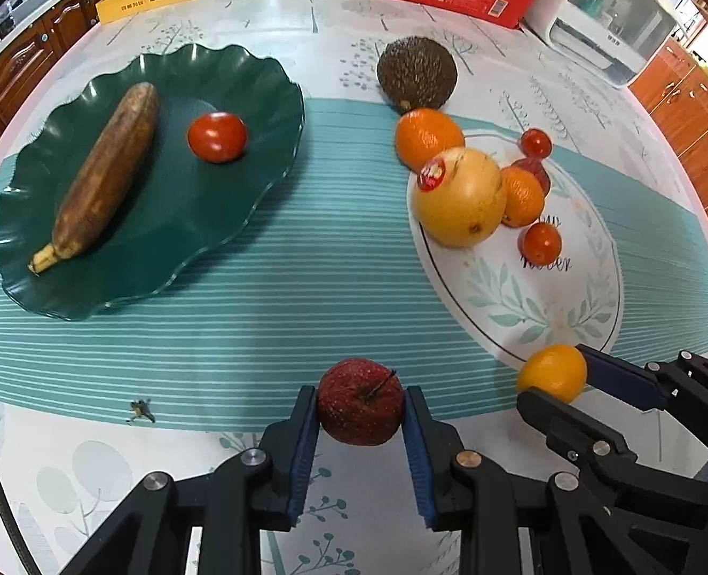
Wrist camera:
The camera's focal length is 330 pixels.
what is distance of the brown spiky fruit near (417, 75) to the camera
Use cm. That's 19.1 cm.
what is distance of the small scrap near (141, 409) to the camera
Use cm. That's 13.0 cm.
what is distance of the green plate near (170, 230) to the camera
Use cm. That's 15.9 cm.
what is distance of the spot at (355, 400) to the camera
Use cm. That's 10.3 cm.
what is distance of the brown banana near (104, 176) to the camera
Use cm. That's 13.4 cm.
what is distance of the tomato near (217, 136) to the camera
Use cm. That's 16.4 cm.
